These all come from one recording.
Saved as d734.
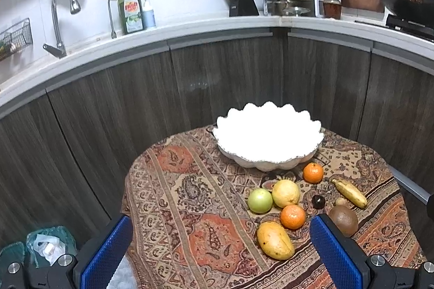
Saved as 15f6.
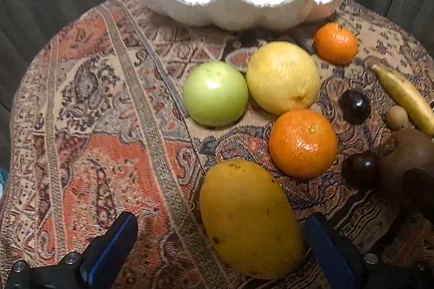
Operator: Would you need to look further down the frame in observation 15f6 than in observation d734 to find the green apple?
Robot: No.
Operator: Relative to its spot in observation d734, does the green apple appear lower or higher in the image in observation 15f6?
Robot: Higher.
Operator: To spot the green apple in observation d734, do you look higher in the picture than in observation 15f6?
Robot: No.
